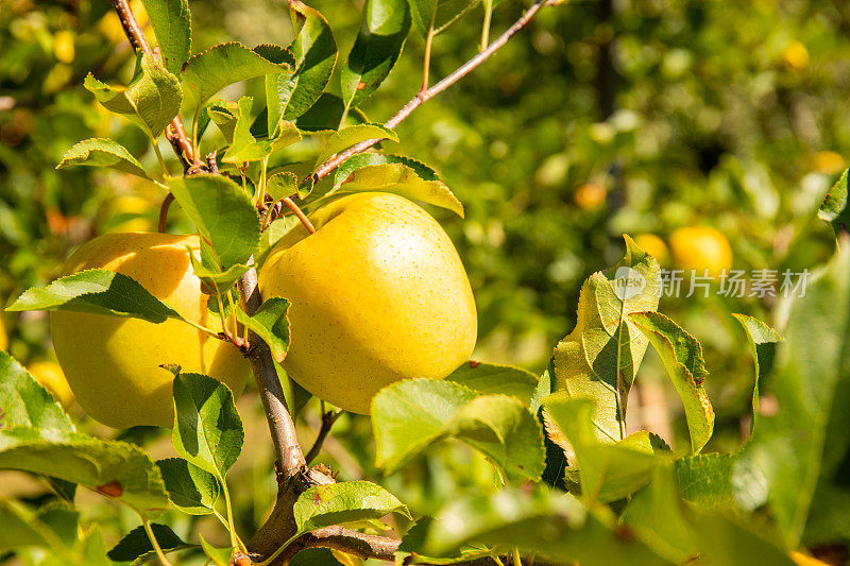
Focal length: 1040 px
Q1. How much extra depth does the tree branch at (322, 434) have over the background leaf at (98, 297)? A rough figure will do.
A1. 9 centimetres

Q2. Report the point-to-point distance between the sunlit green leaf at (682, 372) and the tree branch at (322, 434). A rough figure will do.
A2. 17 centimetres

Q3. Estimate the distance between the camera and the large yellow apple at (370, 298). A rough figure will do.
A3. 40 centimetres

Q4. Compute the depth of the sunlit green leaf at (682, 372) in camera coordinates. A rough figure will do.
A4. 35 centimetres

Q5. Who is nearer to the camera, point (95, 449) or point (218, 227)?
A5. point (95, 449)

